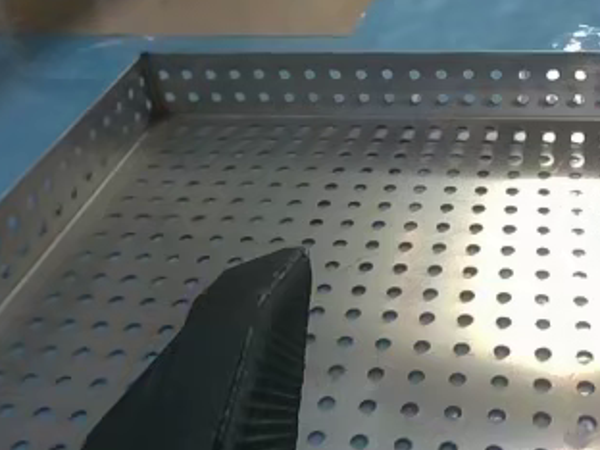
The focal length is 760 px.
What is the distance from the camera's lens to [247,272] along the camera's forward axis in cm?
9.3

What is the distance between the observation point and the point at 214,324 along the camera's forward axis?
0.263ft

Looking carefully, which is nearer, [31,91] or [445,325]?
[445,325]

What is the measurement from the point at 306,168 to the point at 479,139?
3.49 inches

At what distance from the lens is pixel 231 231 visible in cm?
34.8

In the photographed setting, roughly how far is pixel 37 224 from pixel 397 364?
0.18 m

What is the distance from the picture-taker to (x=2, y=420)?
0.28 m

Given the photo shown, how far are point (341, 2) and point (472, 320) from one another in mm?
341

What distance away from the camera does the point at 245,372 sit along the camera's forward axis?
0.07 m

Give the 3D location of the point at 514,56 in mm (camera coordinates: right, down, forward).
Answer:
(109, -86, 373)

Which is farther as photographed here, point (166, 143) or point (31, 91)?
point (31, 91)

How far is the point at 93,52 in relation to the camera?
54.3 cm

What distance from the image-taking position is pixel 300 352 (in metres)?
0.10

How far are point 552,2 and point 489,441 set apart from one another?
1.210ft

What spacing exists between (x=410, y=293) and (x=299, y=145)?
0.437 ft

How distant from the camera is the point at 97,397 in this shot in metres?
0.28

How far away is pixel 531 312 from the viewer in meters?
0.28

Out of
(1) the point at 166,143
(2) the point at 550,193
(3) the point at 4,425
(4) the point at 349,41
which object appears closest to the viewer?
(3) the point at 4,425

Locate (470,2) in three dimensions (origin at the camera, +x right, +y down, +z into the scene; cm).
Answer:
(12.0, -15.7, 51.9)

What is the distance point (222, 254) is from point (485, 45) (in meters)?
0.23

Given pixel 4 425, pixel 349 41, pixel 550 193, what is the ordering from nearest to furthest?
1. pixel 4 425
2. pixel 550 193
3. pixel 349 41

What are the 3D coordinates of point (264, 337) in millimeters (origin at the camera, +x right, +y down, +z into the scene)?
(-3, 12, 78)

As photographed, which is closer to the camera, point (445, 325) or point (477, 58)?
point (445, 325)
